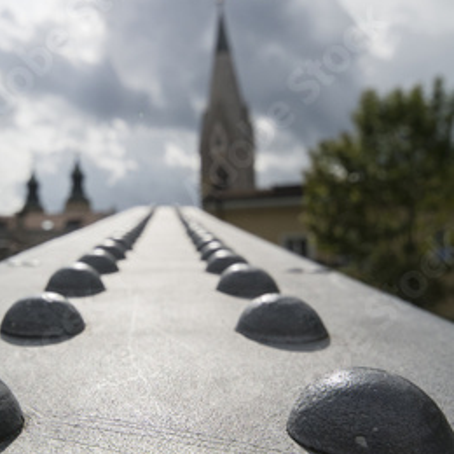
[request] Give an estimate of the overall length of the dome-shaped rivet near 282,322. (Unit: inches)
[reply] 1.3 in
